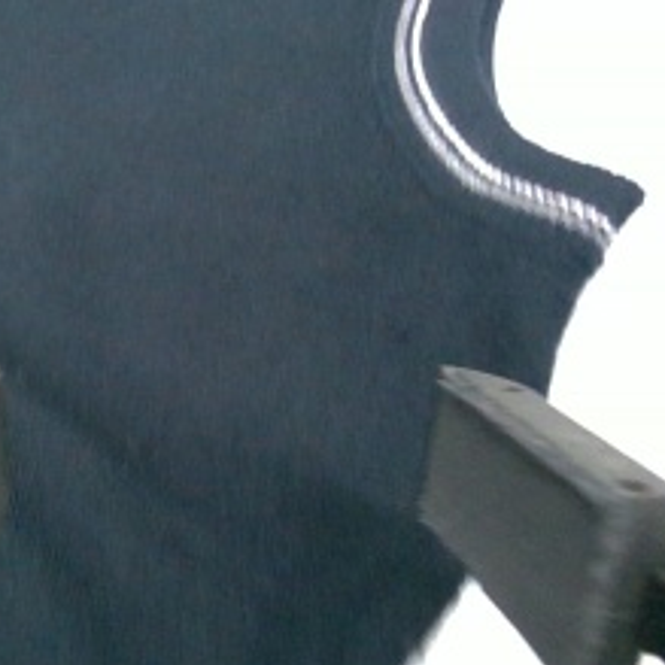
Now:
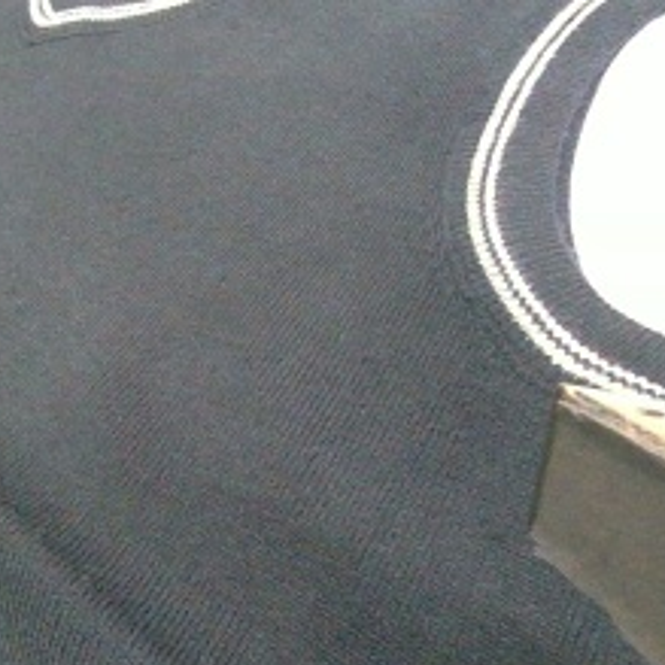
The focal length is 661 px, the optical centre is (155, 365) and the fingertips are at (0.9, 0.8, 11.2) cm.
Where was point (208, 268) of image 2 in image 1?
[143, 108]
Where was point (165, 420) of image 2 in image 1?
[100, 244]
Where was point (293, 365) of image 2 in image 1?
[221, 194]
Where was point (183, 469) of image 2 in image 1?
[115, 283]
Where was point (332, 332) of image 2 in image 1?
[259, 164]
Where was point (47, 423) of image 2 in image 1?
out of view
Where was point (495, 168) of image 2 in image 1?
[422, 14]
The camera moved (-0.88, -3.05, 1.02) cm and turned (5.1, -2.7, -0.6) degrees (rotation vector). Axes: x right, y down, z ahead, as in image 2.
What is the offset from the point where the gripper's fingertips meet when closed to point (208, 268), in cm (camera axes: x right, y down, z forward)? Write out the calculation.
Same point in image 1: (143, 108)
Lens distortion: small
Without the rotation = (143, 108) rotated by (-5.1, 2.7, 0.6) degrees = (176, 174)
Shift in y = 174 − 268 = -94 px
Pixels from centre = 174 − 365 = -191 px
Depth = (focal length × move down − pixels from centre × move ahead) ÷ shift = (661 × (-3.05) − (-191) × 1.02) ÷ (-94) = (-2016.05 − (-194.82)) ÷ (-94) = -1821.23 ÷ (-94) = 19.4 cm
Right of the camera = (x − centre x) × depth ÷ focal length = (208 − 155) × 19.4 ÷ 661 = 1.6 cm
Down from the camera = (y − centre y) × depth ÷ focal length = (268 − 365) × 19.4 ÷ 661 = -2.8 cm
Offset = (right, down, depth) − fingertips = (1.6, -2.8, 19.4) − (0.9, 0.8, 11.2) = (0.7, -3.6, 8.2) cm
Is that point where the fingertips would close? no
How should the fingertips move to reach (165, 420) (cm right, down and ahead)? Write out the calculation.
Same point in image 1: (100, 244)
Lens distortion: small
Without the rotation = (100, 244) rotated by (-5.1, 2.7, 0.6) degrees = (133, 304)
Shift in y = 304 − 420 = -116 px
Pixels from centre = 304 − 365 = -61 px
Depth = (focal length × move down − pixels from centre × move ahead) ÷ shift = (661 × (-3.05) − (-61) × 1.02) ÷ (-116) = (-2016.05 − (-62.22)) ÷ (-116) = -1953.83 ÷ (-116) = 16.8 cm
Right of the camera = (x − centre x) × depth ÷ focal length = (165 − 155) × 16.8 ÷ 661 = 0.3 cm
Down from the camera = (y − centre y) × depth ÷ focal length = (420 − 365) × 16.8 ÷ 661 = 1.4 cm
Offset = (right, down, depth) − fingertips = (0.3, 1.4, 16.8) − (0.9, 0.8, 11.2) = (-0.6, 0.6, 5.6) cm
Is that point where the fingertips would close? no
